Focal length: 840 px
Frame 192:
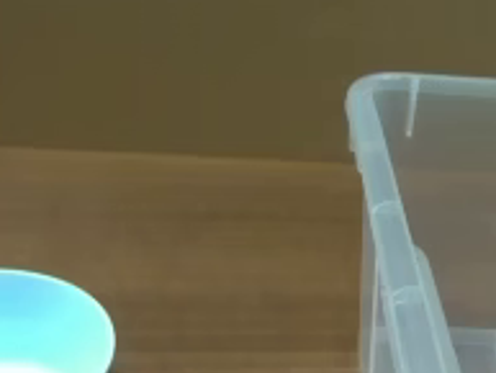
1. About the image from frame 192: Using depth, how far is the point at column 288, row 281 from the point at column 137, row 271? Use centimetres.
8.6 cm
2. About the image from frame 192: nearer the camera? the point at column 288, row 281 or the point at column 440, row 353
the point at column 440, row 353
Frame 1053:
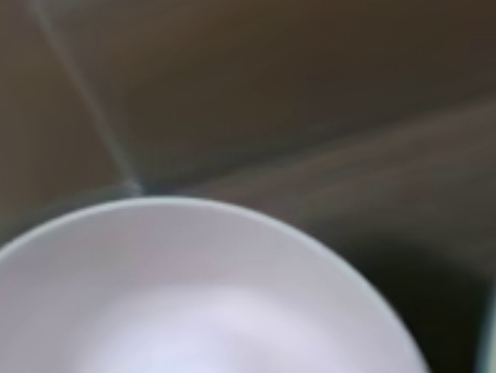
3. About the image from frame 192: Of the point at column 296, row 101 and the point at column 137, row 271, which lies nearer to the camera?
the point at column 137, row 271
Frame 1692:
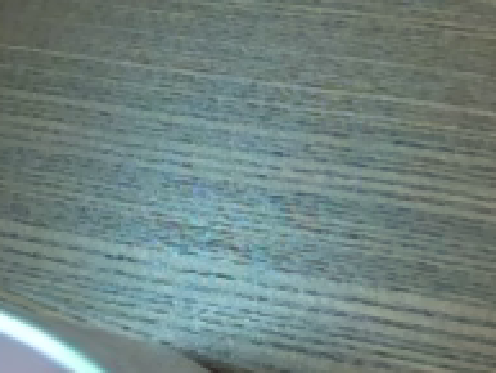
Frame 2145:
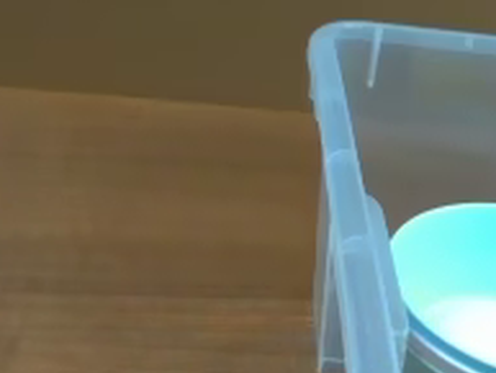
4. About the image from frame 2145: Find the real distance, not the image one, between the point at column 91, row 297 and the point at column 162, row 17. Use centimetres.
25.6 cm
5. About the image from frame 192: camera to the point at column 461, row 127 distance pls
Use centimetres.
37.5 cm
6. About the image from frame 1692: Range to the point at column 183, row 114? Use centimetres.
17.5 cm
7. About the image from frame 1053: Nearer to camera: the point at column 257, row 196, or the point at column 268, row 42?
the point at column 268, row 42
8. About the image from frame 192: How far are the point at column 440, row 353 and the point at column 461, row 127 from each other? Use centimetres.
20.7 cm
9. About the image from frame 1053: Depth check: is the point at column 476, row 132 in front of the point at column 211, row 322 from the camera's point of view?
no
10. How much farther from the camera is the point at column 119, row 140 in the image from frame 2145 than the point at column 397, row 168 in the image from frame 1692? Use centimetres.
39.7 cm
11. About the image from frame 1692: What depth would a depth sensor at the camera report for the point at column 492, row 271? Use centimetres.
15.2 cm
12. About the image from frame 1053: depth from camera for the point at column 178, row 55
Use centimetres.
19.2 cm
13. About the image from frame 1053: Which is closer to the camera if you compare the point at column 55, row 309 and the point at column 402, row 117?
the point at column 55, row 309
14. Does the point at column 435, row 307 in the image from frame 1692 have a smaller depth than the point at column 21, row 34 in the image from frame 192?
yes
